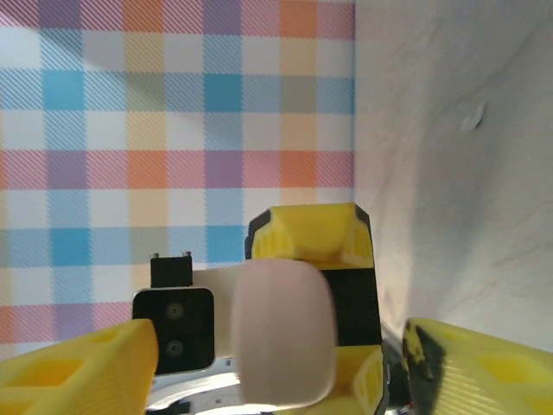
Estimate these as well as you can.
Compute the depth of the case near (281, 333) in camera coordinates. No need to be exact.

~0.08 meters.

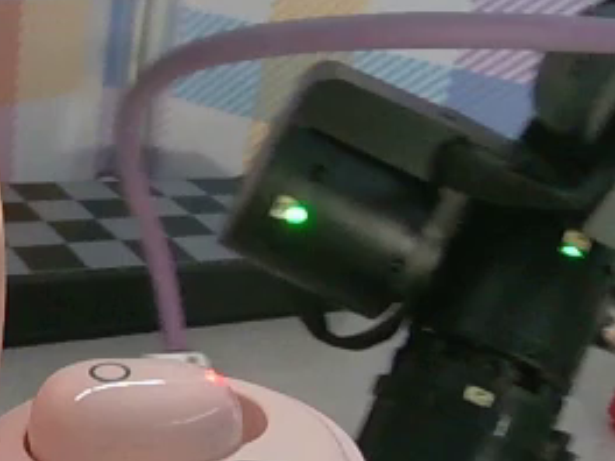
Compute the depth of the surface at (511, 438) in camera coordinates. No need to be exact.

~0.29 meters.

